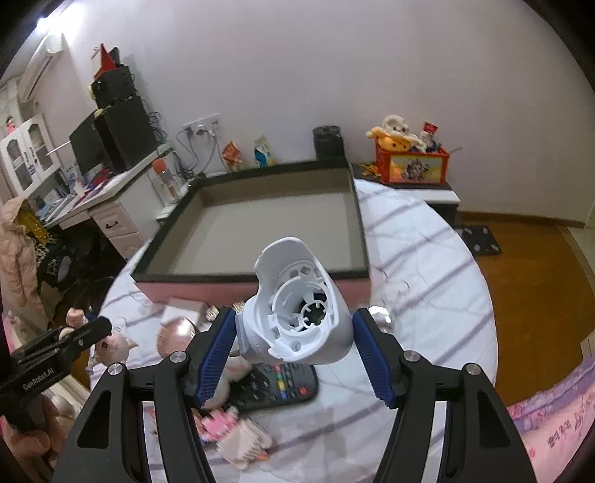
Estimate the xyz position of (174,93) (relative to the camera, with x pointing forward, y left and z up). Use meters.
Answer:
(0.897, 0.644, 0.877)

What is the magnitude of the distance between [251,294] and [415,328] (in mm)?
163

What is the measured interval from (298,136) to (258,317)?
1146 millimetres

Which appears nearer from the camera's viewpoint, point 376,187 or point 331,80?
point 376,187

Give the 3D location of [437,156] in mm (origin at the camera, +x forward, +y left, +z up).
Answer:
(780, -623, 421)

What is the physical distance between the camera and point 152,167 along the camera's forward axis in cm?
99.5

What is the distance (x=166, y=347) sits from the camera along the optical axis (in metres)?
0.172

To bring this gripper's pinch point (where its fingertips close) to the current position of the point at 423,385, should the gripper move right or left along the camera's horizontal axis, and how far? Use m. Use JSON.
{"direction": "right", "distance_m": 0.039}

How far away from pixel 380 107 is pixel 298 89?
1.324ft

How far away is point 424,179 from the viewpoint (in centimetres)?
87.4

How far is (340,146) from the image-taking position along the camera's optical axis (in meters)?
0.916

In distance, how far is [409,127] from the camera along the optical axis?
0.917 metres

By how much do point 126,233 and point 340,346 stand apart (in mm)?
1214

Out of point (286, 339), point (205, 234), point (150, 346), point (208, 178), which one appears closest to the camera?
point (286, 339)

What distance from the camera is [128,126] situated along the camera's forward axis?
809 millimetres

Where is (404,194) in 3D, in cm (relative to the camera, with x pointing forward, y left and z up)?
(33.9, -18.4, 9.9)

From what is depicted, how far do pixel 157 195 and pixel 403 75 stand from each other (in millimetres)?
1386

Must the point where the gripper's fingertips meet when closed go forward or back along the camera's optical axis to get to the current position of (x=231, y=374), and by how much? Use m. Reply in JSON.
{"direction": "forward", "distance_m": 0.027}

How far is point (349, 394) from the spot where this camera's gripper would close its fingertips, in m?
0.098

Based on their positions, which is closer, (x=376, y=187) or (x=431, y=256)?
(x=431, y=256)

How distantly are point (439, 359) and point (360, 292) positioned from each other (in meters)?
0.101

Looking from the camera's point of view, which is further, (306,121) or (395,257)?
(306,121)

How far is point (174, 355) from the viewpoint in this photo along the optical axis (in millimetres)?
72

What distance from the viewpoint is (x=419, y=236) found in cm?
26.7

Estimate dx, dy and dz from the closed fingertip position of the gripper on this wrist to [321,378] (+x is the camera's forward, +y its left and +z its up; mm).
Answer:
(48, -24, -70)

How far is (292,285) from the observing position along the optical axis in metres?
0.103

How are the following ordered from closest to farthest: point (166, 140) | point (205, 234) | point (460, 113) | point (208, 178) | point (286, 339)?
point (286, 339) < point (205, 234) < point (208, 178) < point (460, 113) < point (166, 140)
